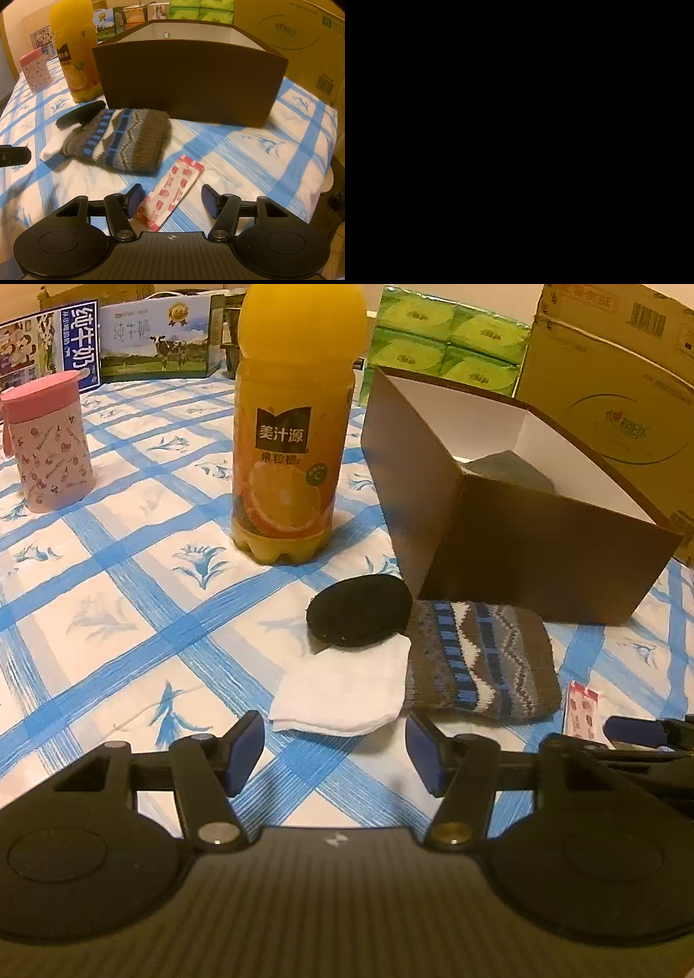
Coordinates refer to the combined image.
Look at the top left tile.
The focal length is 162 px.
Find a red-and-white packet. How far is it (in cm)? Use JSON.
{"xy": [172, 191], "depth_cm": 16.0}
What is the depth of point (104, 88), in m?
0.201
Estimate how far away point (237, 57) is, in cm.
14.8
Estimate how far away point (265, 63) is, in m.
0.146
